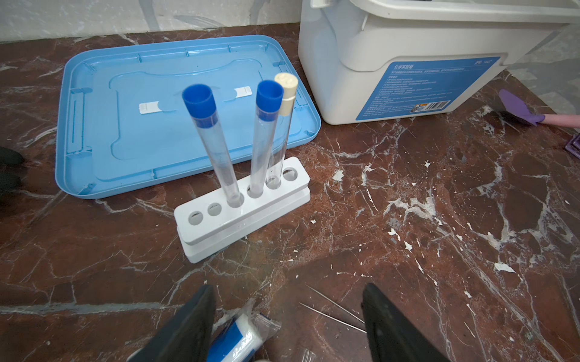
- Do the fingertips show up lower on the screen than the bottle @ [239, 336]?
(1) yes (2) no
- (2)
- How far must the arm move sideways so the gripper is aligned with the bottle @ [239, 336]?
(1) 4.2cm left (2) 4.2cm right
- (1)
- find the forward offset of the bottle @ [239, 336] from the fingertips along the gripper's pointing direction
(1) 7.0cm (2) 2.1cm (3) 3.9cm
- (3)
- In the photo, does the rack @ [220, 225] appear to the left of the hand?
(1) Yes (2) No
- (1)
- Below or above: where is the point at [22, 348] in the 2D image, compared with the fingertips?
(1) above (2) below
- (2)
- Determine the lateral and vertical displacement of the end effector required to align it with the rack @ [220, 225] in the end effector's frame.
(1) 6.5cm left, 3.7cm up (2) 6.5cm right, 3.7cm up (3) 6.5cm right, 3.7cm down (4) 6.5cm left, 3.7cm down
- (4)
